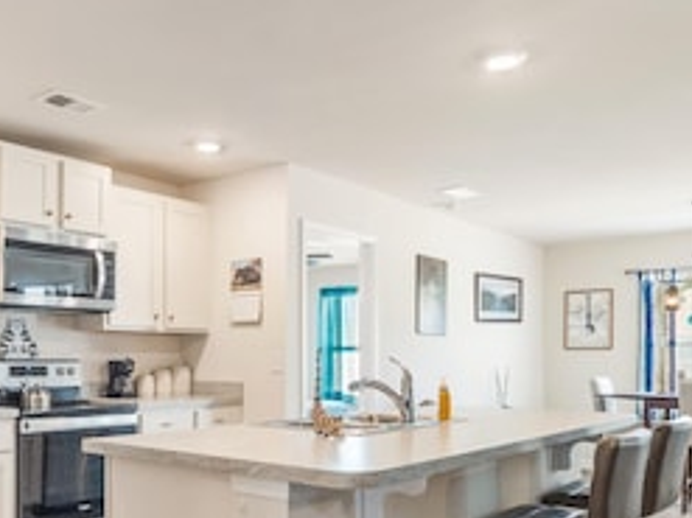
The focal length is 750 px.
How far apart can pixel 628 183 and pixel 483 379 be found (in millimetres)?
2268

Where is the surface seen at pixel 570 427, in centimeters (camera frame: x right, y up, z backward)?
(82, -65, -285)

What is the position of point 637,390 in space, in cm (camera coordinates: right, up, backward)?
(281, -134, -760)

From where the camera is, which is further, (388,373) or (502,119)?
(388,373)

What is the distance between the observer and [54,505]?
3615mm

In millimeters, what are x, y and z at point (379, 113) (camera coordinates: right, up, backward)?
(146, 702, -3970)

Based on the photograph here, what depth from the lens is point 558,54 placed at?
330cm

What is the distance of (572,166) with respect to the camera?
5.09m

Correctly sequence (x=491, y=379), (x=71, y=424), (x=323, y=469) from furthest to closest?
1. (x=491, y=379)
2. (x=71, y=424)
3. (x=323, y=469)

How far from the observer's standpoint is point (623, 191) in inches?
229

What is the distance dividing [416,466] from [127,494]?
3.07 ft

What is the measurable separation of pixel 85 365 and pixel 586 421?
115 inches

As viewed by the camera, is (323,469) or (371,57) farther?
(371,57)

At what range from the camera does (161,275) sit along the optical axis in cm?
477

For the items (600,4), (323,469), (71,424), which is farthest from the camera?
(71,424)

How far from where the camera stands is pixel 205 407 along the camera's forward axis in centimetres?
460

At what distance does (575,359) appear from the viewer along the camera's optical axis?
8008mm

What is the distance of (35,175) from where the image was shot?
4.00 meters

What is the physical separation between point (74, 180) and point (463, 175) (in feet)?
8.25

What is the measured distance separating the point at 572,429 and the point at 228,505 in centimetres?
141

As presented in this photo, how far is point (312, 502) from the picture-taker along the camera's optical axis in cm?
187

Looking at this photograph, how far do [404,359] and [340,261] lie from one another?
303cm

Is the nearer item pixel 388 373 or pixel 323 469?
pixel 323 469
